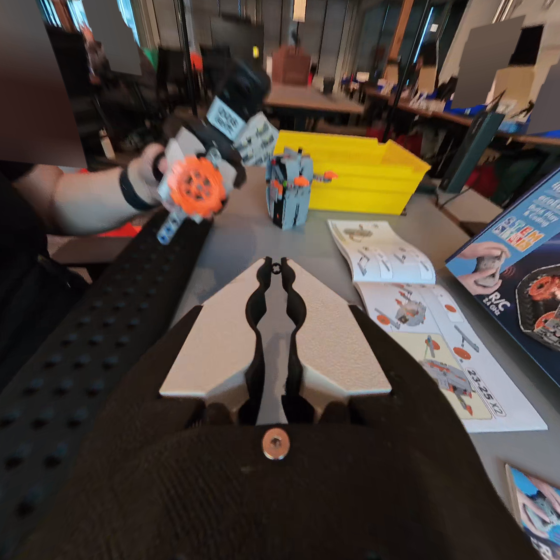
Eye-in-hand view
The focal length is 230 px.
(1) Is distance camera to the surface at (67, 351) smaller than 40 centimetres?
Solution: yes
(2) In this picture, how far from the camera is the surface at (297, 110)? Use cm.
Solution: 145.5 centimetres
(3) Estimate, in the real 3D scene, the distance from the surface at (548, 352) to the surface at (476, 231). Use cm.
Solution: 33.7 centimetres
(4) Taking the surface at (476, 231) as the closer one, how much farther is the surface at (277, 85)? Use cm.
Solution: 165.4 centimetres
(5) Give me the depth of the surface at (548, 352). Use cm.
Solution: 22.5 centimetres
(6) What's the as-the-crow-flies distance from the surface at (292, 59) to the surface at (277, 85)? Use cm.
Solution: 33.2 centimetres
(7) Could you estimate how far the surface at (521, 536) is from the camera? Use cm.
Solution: 4.2 centimetres
